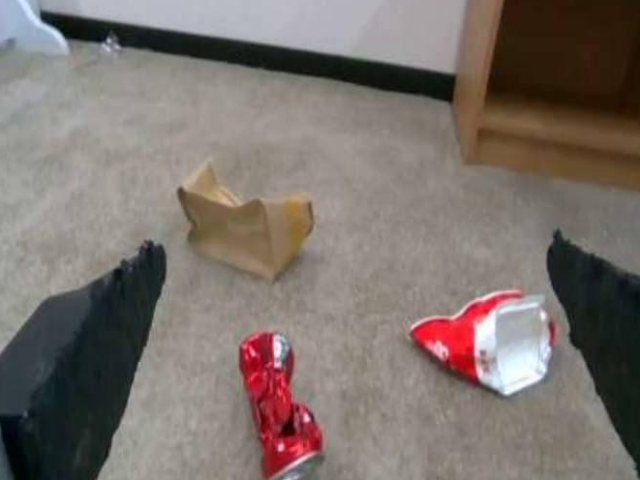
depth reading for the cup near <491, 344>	19.5 in.
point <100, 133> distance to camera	36.0 in.
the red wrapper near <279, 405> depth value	16.2 in.
